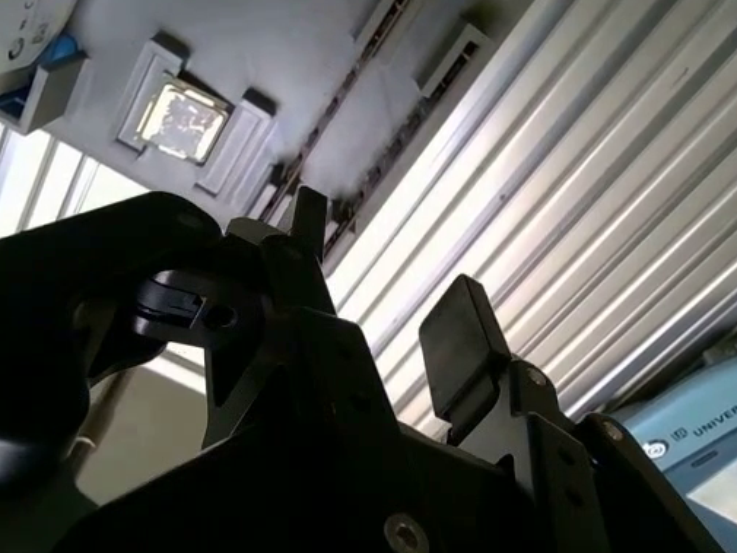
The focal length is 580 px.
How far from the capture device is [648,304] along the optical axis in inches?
13.81

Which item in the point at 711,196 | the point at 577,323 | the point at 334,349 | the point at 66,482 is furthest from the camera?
the point at 577,323

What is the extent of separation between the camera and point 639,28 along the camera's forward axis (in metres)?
0.271

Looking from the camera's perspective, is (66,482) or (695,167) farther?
(695,167)

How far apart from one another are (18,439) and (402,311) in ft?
0.967

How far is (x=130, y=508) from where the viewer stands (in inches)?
2.39

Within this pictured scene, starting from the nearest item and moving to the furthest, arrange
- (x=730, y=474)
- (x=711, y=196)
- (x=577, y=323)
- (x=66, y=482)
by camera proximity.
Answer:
(x=66, y=482), (x=711, y=196), (x=577, y=323), (x=730, y=474)

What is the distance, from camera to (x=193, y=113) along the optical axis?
0.274 m

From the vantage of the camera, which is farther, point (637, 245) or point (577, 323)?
point (577, 323)

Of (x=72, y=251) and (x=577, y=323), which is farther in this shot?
(x=577, y=323)

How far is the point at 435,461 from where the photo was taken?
87mm

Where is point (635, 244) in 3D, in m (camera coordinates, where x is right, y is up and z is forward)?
(0.151, 0.018, 0.329)

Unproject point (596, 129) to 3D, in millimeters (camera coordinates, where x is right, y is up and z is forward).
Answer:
(116, 75, 295)

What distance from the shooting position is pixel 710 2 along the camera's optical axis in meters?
0.265

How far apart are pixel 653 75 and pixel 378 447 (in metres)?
0.275

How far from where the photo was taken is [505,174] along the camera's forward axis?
1.007ft

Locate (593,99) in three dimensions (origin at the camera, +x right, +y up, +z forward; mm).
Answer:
(111, 87, 287)

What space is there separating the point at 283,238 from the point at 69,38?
0.690 feet

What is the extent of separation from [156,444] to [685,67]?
402 millimetres

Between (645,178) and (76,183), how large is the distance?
305mm

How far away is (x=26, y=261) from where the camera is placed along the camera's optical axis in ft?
0.272

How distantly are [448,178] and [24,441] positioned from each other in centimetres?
26.7

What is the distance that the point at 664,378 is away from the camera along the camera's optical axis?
0.380 meters
